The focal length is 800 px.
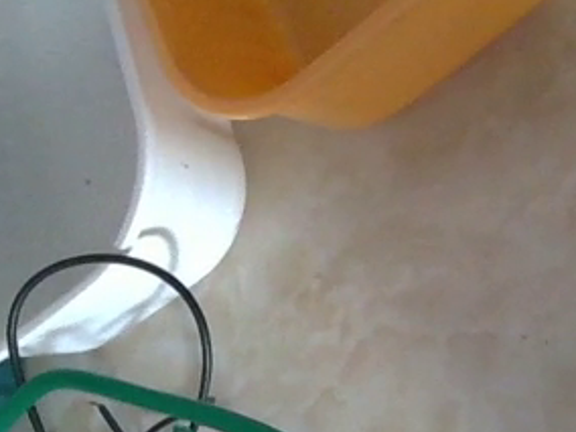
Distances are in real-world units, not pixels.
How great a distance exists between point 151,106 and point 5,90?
197 mm

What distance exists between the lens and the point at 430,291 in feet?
0.907

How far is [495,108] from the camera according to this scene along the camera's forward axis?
27.1 centimetres

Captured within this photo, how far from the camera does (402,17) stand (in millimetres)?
226

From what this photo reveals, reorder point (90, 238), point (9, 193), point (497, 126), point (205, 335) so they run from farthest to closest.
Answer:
point (9, 193) > point (90, 238) > point (205, 335) > point (497, 126)

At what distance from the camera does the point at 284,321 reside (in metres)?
0.318

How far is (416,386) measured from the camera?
274 mm

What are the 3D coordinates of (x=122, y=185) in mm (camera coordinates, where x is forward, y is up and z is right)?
(392, 13, -75)

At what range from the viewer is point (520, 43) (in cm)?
26.9

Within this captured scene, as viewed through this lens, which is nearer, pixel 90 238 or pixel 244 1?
pixel 244 1

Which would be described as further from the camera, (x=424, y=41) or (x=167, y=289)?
(x=167, y=289)

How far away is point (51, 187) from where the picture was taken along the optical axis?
426 millimetres

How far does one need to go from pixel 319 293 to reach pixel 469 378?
7.3cm

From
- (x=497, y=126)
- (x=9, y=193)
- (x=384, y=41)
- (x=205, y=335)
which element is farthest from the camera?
(x=9, y=193)

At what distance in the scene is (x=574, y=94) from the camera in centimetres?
25.3

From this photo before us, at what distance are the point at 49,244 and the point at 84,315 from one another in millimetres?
106

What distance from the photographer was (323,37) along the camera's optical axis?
12.68 inches

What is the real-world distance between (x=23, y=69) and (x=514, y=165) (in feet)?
0.962

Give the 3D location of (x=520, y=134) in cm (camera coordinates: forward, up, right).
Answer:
(26.3, 2.8, 7.8)

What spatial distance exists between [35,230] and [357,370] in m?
0.206

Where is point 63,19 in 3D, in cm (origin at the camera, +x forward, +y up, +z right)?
(44.1, 10.0, -11.2)

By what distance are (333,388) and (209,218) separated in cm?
8.1
